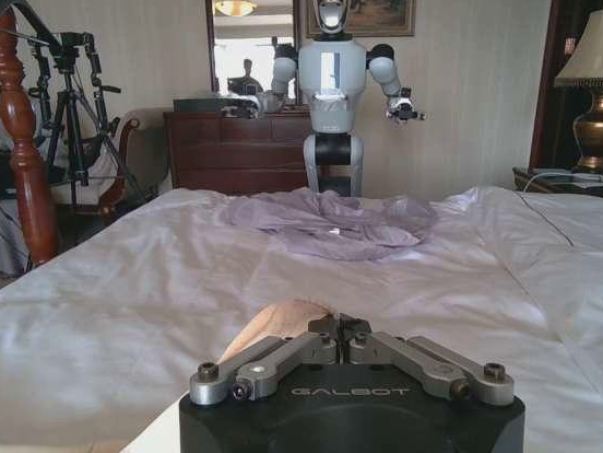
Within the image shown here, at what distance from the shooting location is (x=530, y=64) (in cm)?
309.6

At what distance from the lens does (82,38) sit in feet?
5.926

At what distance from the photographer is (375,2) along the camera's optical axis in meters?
3.097

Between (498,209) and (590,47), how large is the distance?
127.8 centimetres

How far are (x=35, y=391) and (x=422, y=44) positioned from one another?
10.770ft

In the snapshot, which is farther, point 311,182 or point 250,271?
point 311,182

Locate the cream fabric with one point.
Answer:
(282, 322)

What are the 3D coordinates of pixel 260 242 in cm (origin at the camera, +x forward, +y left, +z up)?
(111.0, 10.5, -4.1)

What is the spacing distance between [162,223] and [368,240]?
2.045 feet

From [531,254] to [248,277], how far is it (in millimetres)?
595

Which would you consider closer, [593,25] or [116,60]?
[593,25]

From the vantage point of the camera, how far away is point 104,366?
1.952 ft

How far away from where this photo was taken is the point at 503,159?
10.891ft

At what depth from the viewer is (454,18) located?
3079 millimetres

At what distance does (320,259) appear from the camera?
998 mm

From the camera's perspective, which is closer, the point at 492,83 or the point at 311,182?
the point at 311,182

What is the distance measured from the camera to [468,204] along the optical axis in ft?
4.899

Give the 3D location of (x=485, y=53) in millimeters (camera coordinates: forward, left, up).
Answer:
(3121, -1367, 1287)
